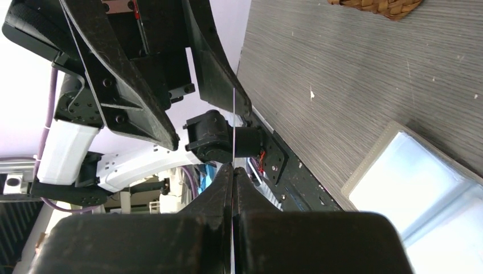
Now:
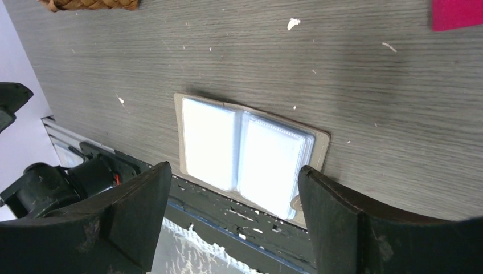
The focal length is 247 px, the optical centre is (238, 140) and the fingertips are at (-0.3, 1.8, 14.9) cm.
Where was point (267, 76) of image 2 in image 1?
out of view
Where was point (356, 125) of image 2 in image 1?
out of view
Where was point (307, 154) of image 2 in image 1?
out of view
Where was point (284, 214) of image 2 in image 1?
out of view
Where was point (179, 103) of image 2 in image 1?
[391, 132]
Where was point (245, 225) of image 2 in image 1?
out of view
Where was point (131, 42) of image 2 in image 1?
[363, 49]
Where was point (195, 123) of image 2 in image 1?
[394, 163]
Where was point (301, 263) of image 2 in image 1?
out of view
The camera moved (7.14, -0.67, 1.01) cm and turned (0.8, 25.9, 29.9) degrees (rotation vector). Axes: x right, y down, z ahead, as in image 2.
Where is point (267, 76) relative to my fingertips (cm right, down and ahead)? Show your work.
In image 1: out of view, so can't triangulate
Depth by eye ≈ 20.4 cm
Right of the camera = (x - centre x) × depth / focal length = (267 - 238) × 20.4 / 247 = 2.4 cm
Down from the camera = (y - centre y) × depth / focal length = (76 - 140) × 20.4 / 247 = -5.3 cm
Offset = (right, down, depth) - fingertips = (2.4, -5.3, 20.4) - (-0.3, 1.8, 14.9) = (2.7, -7.1, 5.5) cm
Between the fingers? no
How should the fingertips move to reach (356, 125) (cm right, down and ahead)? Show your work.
In image 1: out of view, so can't triangulate
Depth by eye ≈ 17.8 cm
Right of the camera = (x - centre x) × depth / focal length = (356 - 238) × 17.8 / 247 = 8.5 cm
Down from the camera = (y - centre y) × depth / focal length = (125 - 140) × 17.8 / 247 = -1.1 cm
Offset = (right, down, depth) - fingertips = (8.5, -1.1, 17.8) - (-0.3, 1.8, 14.9) = (8.8, -2.9, 2.9) cm
Between the fingers? no
